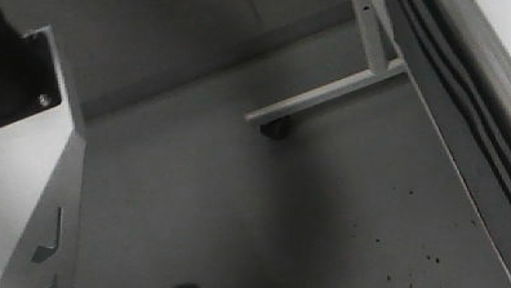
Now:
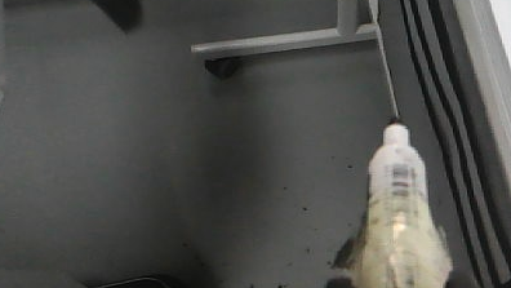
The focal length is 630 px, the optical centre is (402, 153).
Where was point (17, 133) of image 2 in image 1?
[112, 230]
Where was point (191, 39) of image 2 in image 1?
[244, 109]
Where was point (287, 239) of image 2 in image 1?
[366, 271]
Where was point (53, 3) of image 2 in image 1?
[122, 110]
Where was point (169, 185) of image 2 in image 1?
[251, 245]
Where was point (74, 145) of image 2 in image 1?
[162, 229]
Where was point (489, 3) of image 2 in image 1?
out of view
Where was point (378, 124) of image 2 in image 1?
[428, 147]
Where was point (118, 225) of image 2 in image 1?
out of view
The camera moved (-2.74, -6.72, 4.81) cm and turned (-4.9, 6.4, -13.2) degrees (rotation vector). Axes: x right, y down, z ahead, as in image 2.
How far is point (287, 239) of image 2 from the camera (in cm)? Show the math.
Match in image 1: (366, 271)
Lens distortion: small
With the camera's turn undone = (366, 271) rotated by (4.9, -6.4, 13.2) degrees = (276, 198)
Disparity in y = 198 - 239 = -41 px
Pixels from centre = 198 - 153 = 45 px
Depth = (focal length * move down - pixels from centre * move ahead) / disparity = (630 * (-6.72) - 45 * 4.81) / (-41) = (-4233.6 - 216.45) / (-41) = -4450.05 / (-41) = 108.5 cm
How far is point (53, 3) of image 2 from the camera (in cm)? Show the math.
Match in image 1: (122, 110)
Lens distortion: small
With the camera's turn undone = (122, 110) rotated by (4.9, -6.4, 13.2) degrees = (54, -24)
Disparity in y = -24 - 3 = -27 px
Pixels from centre = -24 - 153 = -177 px
Depth = (focal length * move down - pixels from centre * move ahead) / disparity = (630 * (-6.72) - (-177) * 4.81) / (-27) = (-4233.6 - (-851.37)) / (-27) = -3382.23 / (-27) = 125.3 cm
